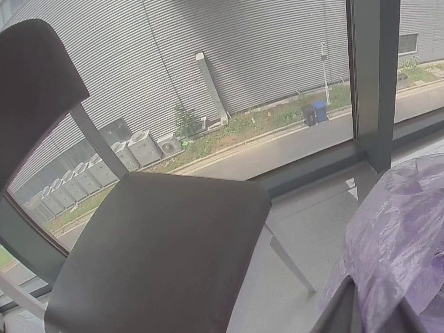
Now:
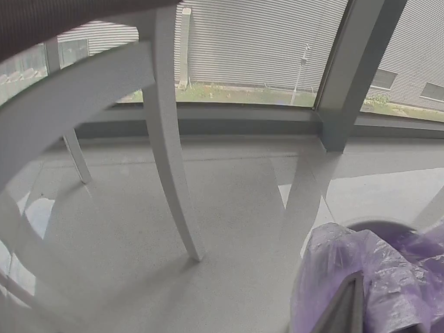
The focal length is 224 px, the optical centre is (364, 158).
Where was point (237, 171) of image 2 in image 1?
[316, 215]
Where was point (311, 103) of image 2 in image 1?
[350, 129]
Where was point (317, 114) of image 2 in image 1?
[359, 143]
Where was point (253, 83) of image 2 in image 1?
[300, 141]
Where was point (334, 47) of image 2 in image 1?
[353, 88]
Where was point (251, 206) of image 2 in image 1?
[336, 240]
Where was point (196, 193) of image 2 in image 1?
[295, 243]
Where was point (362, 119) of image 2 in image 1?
[398, 130]
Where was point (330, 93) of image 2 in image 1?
[364, 127]
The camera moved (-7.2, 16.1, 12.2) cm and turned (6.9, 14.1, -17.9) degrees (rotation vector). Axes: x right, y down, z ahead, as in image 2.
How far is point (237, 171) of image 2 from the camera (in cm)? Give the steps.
In image 1: (316, 215)
Lens distortion: too large to triangulate
Depth by eye: about 53.5 cm
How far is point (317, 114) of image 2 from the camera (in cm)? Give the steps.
In image 1: (359, 143)
Lens distortion: small
Without the rotation = (359, 143) rotated by (-6.9, -14.1, 17.9) degrees = (304, 160)
Disparity in y = 160 - 114 = 46 px
Pixels from centre = 160 - 158 = 2 px
Depth = (focal length * move down - pixels from centre * move ahead) / disparity = (224 * 16.1 - 2 * 12.2) / 46 = (3606.4 - 24.4) / 46 = 3582 / 46 = 77.9 cm
